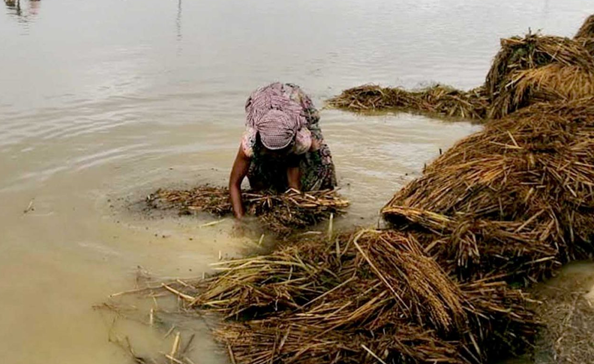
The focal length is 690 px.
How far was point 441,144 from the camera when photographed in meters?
6.93

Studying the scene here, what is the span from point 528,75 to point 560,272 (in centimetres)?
401

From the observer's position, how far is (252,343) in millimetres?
3358

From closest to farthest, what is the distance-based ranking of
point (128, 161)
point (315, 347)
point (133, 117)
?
point (315, 347), point (128, 161), point (133, 117)

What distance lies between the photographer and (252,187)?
5.13 meters

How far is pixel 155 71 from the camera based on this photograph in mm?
10232

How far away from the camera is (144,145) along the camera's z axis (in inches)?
268

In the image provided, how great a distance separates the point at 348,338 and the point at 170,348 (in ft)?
3.07

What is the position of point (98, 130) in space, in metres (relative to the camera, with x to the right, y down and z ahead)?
(-2.07, -0.54, 7.25)

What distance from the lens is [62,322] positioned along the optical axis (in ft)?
12.4

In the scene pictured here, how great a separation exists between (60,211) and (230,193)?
1401 mm

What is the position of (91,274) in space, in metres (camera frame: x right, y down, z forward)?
(-1.25, 0.56, 4.27)

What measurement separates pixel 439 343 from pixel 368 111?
5234mm

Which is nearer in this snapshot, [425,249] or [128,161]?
[425,249]

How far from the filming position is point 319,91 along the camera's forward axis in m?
9.16

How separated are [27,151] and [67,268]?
2.63 metres

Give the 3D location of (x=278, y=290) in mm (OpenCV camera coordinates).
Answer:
(-95, 569, 3653)

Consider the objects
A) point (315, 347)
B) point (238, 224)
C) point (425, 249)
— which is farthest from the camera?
point (238, 224)

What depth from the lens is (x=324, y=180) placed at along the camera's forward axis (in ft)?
16.9

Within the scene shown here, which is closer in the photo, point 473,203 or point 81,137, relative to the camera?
point 473,203

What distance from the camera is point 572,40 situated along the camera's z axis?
8.29 metres

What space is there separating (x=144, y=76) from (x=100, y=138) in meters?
3.11

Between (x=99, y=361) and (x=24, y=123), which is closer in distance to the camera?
(x=99, y=361)
